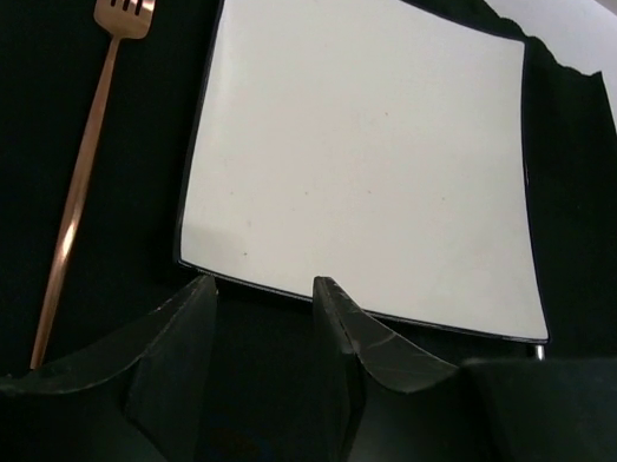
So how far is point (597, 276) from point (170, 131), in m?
They're about 0.320m apart.
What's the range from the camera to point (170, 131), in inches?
That's 8.5in.
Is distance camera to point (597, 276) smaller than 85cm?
Yes
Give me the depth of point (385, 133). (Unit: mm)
Its depth is about 267mm.
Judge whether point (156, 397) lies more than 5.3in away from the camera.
No
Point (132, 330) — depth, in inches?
It's 3.7in away.
